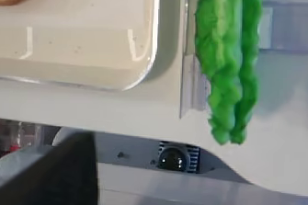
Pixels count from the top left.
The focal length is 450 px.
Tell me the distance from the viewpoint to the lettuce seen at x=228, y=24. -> 17.5 centimetres from the camera.
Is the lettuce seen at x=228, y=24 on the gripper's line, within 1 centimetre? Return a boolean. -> False
